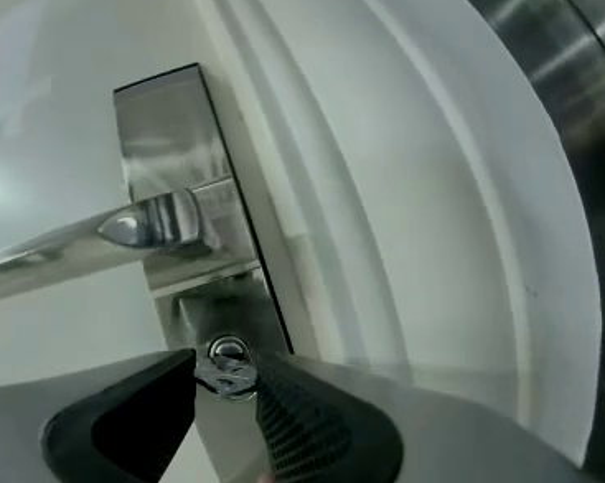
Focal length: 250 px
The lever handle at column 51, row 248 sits 59mm from the camera.
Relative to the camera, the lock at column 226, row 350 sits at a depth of 125mm.
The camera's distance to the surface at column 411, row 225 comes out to 125mm.
